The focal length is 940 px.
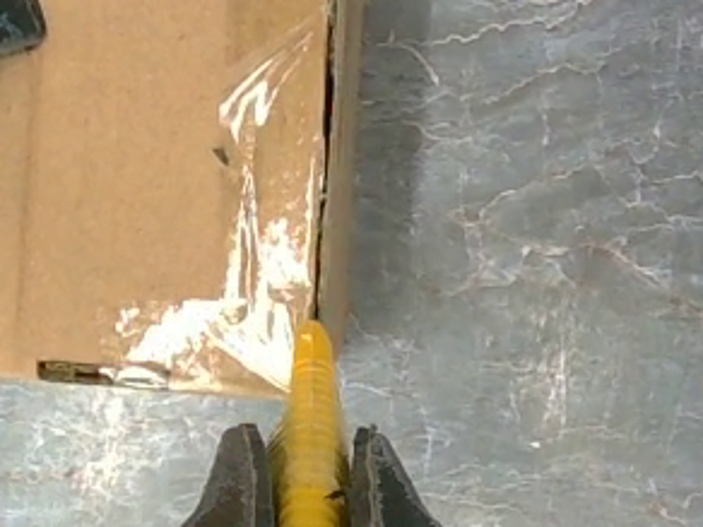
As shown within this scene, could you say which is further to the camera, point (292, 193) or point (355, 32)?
point (355, 32)

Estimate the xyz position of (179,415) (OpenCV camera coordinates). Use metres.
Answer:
(-0.048, 0.042, 0.257)

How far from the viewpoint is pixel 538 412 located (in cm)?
24.9

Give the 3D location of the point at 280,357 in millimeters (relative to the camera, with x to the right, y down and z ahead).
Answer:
(-15, 20, 200)

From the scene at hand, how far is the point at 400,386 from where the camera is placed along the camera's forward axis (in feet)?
0.82

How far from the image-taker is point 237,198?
199 millimetres

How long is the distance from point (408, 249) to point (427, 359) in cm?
3.0

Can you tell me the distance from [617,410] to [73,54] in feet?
0.53

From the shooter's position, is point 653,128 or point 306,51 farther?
point 653,128

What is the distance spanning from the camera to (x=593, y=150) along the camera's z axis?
24.2cm

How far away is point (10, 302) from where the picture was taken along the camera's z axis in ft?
0.67

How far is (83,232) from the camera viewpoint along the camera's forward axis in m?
0.20

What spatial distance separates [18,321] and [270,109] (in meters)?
0.07

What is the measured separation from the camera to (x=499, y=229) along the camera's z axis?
0.25m

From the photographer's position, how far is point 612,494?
250mm

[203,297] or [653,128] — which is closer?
[203,297]

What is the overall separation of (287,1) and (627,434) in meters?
0.14

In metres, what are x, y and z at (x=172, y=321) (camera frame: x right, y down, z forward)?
(-0.039, 0.013, 0.201)

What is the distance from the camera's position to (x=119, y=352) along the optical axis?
20.2 cm

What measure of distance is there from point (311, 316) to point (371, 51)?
8.0cm

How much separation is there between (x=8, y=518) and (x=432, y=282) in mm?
139
